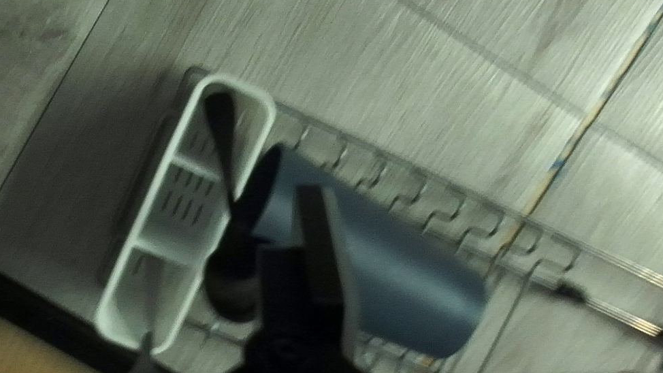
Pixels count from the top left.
closer one? the cup at (403, 267) / the spoon at (229, 282)
Answer:
Of the two, the cup at (403, 267) and the spoon at (229, 282), the one nearest the camera is the spoon.
Of the spot at (81, 310) and the spot at (382, 273), which lies nearer to the camera?
Answer:
Comparing the spot at (81, 310) and the spot at (382, 273), the smaller distance from the camera belongs to the spot at (382, 273).
What's the distance between the cup at (403, 267) and the spot at (636, 300)? A rough figure will do.
Answer:
The real-world distance between the cup at (403, 267) and the spot at (636, 300) is approximately 21 centimeters.
Does the spot at (636, 300) lie farther from the camera than the spot at (261, 226)?
Answer:
Yep
Any idea how far the spoon at (229, 282) is from the spot at (103, 50)? A rough figure will do.
Answer:
Measured in 3D, the distance from the spoon at (229, 282) to the spot at (103, 50) is 22 centimeters.
camera to the spot at (17, 27) distance pls
A rough figure will do.
Answer:
The spot at (17, 27) appears at a camera distance of 46 centimeters.
How distant is the spot at (81, 310) from the spot at (382, 273)? A rough figure will do.
Answer:
The vector from the spot at (382, 273) to the spot at (81, 310) has a length of 22 centimeters.
